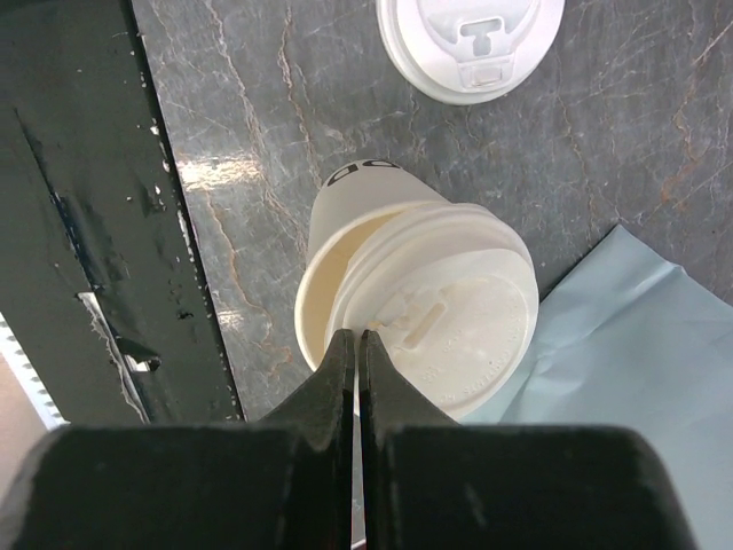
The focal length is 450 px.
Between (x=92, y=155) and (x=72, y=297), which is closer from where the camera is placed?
(x=92, y=155)

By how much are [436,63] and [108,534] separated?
21.7 cm

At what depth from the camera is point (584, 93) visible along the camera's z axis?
0.248 meters

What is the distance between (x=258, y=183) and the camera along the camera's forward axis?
24.7 cm

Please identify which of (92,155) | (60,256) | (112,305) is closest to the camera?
(92,155)

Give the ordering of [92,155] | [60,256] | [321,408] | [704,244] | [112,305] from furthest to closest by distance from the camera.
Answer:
1. [704,244]
2. [112,305]
3. [60,256]
4. [92,155]
5. [321,408]

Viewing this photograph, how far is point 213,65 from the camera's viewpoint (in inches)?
8.46

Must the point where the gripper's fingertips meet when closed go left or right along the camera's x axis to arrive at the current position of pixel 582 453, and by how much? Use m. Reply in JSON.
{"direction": "right", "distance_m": 0.018}

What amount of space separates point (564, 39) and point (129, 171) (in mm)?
237

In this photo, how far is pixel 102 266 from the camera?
25.4 cm

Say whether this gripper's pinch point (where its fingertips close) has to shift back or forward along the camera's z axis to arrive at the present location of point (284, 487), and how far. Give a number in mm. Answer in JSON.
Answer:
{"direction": "back", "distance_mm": 117}

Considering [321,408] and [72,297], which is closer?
[321,408]

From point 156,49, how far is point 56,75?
0.047m

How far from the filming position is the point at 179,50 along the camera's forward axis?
0.688ft

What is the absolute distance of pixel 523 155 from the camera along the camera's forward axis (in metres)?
0.261

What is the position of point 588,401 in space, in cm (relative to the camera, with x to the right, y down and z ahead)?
(12.0, 6.8, 23.9)

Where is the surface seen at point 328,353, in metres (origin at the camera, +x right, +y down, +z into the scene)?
(-0.009, 0.020, 0.117)

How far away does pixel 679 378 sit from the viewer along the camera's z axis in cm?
20.8

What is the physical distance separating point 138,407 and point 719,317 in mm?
347

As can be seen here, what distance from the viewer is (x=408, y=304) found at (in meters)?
0.144

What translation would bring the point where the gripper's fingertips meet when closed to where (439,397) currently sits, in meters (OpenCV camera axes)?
(0.031, 0.026, 0.023)

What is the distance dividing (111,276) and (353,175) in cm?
15.5

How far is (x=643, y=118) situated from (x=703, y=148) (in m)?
0.052

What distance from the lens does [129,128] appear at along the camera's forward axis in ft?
0.728

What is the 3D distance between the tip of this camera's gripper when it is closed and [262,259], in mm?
138

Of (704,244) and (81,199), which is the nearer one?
(81,199)

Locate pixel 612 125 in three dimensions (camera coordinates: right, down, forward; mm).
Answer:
(145, -88, 260)
